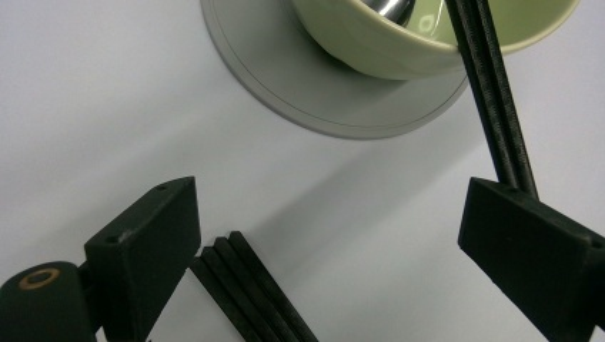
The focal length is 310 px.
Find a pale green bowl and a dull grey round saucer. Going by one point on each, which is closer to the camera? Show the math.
Pale green bowl: pixel (394, 53), depth ≈ 10.5 cm
Dull grey round saucer: pixel (350, 104), depth ≈ 15.5 cm
Comparison: 10.5 < 15.5
Closer to the camera: pale green bowl
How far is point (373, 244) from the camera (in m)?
0.152
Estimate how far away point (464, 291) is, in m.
0.159
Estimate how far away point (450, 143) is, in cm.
16.9
